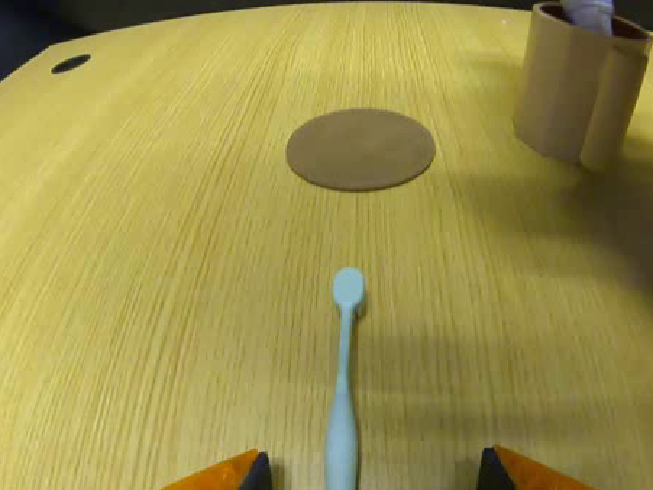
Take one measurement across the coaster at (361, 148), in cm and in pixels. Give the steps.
Real span ≈ 9.9 cm
Opposite edges: (285, 150), (436, 150)
Apparent span = 436 − 285 = 151 px
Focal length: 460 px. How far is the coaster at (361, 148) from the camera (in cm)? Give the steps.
Depth = focal length × real span / apparent span = 460 × 9.9 / 151 = 30.2 cm
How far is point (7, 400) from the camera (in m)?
0.171
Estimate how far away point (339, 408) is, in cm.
17.3
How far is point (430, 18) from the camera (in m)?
0.489
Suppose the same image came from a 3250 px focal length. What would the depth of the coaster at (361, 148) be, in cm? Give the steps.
Depth = focal length × real span / apparent span = 3250 × 9.9 / 151 = 213.1 cm
